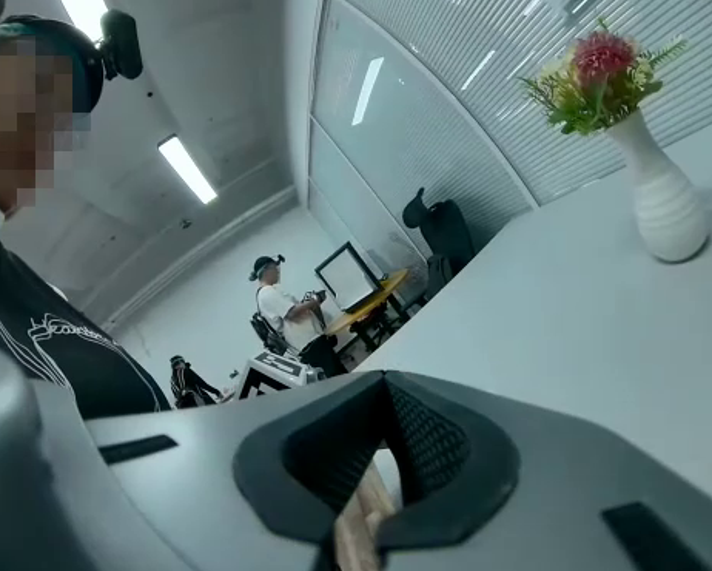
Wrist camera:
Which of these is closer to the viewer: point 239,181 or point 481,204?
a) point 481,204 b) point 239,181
a) point 481,204
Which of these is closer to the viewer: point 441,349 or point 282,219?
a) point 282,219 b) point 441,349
b) point 441,349
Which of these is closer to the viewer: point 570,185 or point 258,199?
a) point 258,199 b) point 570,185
b) point 570,185
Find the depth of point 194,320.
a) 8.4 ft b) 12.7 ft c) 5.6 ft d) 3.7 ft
b) 12.7 ft
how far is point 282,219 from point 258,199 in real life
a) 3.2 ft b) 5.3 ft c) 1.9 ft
c) 1.9 ft
